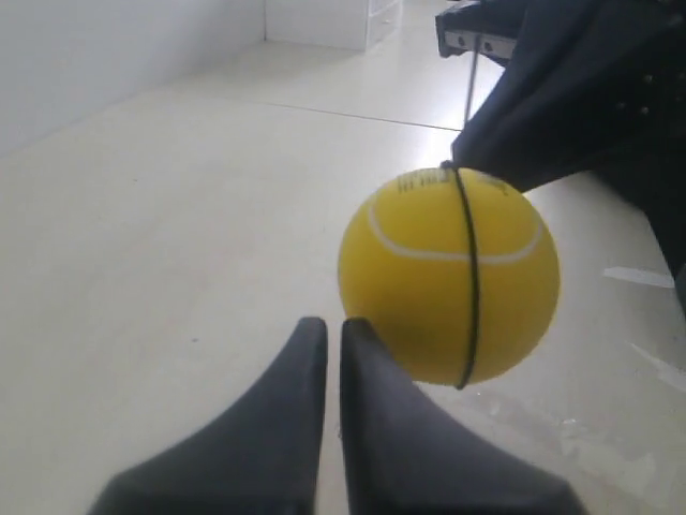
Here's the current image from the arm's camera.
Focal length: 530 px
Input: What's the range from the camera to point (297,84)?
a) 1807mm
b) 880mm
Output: b)
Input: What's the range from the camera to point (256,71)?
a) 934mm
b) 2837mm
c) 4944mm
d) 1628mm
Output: a)
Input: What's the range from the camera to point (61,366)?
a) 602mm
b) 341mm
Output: b)
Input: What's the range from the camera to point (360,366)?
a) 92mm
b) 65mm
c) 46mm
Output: a)
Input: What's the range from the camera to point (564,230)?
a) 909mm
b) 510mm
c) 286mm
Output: b)
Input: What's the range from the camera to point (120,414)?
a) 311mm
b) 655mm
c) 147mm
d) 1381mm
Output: a)
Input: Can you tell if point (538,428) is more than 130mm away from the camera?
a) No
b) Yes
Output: b)
